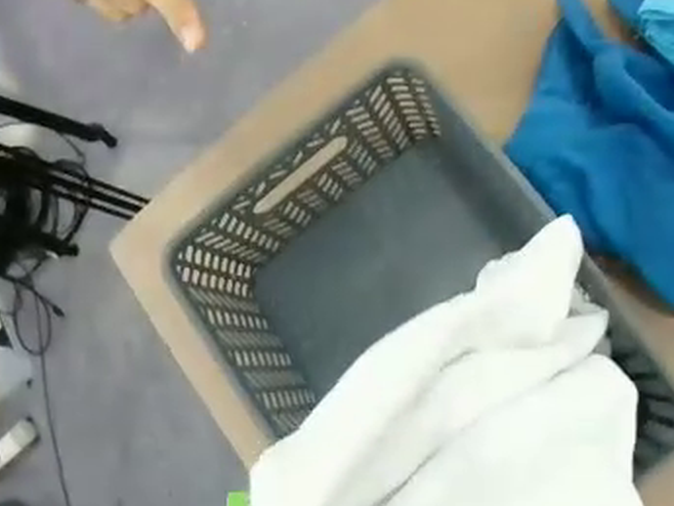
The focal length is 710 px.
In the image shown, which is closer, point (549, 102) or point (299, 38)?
point (549, 102)

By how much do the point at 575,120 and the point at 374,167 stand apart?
0.160 metres

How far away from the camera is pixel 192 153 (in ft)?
5.434

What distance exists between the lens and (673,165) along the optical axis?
454mm

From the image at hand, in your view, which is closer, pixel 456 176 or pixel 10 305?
pixel 456 176

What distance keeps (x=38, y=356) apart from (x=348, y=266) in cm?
141.9

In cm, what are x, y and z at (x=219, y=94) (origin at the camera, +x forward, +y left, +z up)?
(166.0, 27.6, 38.3)

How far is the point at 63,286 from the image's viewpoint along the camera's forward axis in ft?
5.646

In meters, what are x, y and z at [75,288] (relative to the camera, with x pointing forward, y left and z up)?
(1.708, 0.661, -0.082)

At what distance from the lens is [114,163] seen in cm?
172.9

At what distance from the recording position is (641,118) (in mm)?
459

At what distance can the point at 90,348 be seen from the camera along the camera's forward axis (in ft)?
5.462

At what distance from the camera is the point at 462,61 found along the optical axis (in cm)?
56.6

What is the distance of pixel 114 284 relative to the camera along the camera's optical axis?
5.485 feet

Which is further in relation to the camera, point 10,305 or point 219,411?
point 10,305

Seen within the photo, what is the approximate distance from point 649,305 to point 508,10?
0.264 metres

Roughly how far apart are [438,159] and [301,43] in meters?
1.153
